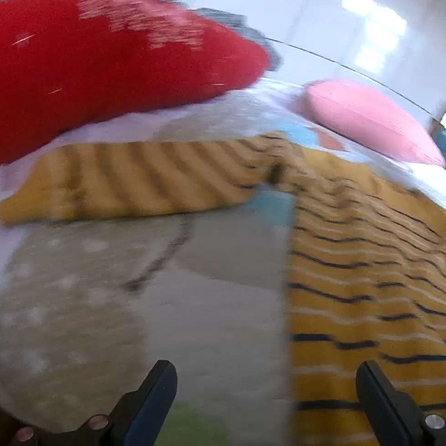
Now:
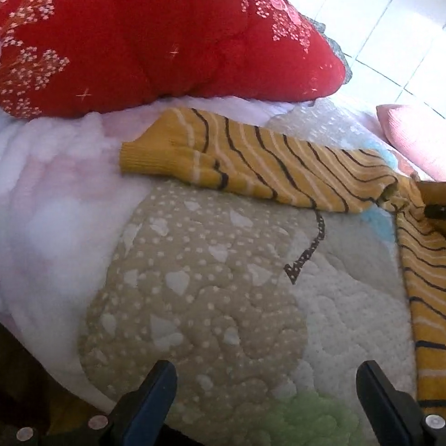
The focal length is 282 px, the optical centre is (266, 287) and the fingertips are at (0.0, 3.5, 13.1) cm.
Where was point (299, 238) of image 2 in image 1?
[154, 248]
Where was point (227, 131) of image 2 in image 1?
[102, 157]
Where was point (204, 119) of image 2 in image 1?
[78, 152]
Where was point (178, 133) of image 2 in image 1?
[47, 176]
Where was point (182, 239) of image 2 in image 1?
[41, 277]
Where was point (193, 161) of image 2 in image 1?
[54, 201]
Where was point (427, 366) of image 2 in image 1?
[301, 362]
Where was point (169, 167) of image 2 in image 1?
[35, 212]
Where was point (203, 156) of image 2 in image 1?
[67, 192]
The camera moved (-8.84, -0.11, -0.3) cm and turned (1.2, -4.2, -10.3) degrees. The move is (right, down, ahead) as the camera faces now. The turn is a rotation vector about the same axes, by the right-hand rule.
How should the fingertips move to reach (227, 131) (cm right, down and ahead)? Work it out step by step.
Match in image 1: (102, 157)
Lens distortion: too large to triangulate
Depth by eye: about 25.1 cm
Right of the camera: about -4.0 cm
Down from the camera: about -15.7 cm
Offset = (right, down, depth) - fingertips = (-4.0, -15.7, 25.1) - (0.0, 3.5, 13.1) = (-4.0, -19.2, 12.0) cm
Between the fingers? no
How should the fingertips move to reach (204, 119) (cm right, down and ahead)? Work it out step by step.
Match in image 1: (78, 152)
Lens distortion: too large to triangulate
Depth by eye: about 21.8 cm
Right of the camera: about -5.6 cm
Down from the camera: about -15.2 cm
Offset = (right, down, depth) - fingertips = (-5.6, -15.2, 21.8) - (0.0, 3.5, 13.1) = (-5.6, -18.7, 8.7) cm
Between the fingers? no
